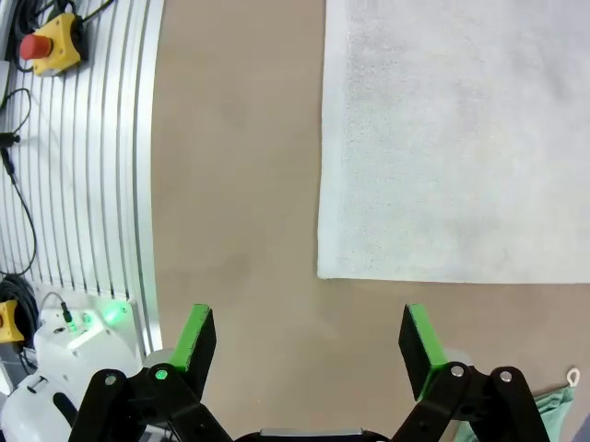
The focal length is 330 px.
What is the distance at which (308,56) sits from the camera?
9.53 inches

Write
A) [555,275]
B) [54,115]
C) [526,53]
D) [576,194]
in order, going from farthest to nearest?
[54,115] → [555,275] → [576,194] → [526,53]

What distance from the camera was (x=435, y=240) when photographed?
0.266 meters

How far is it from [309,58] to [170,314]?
266 mm

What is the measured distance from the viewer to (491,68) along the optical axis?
22.7cm

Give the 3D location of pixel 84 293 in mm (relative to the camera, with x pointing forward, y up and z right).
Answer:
(469, -106, -351)

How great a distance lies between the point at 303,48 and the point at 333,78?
3.5cm

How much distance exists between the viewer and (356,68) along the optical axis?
0.241 metres

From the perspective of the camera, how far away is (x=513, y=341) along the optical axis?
0.920 ft

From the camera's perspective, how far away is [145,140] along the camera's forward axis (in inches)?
16.18

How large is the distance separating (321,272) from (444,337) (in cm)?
13.7

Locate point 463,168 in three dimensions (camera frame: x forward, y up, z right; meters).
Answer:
(0.250, 0.050, 0.138)

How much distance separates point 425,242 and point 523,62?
0.191 metres

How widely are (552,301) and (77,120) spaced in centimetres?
66.0

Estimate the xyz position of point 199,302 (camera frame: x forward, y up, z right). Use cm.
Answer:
(29.9, -6.8, -9.1)

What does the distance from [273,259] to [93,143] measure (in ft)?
1.135

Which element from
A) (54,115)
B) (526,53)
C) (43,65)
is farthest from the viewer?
(54,115)

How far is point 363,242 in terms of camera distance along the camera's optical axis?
0.272 m

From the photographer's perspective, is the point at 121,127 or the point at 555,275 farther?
the point at 121,127

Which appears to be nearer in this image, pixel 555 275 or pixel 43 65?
pixel 555 275

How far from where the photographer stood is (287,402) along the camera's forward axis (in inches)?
12.51

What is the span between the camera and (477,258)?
26.5 centimetres

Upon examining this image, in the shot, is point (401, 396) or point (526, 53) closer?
point (526, 53)
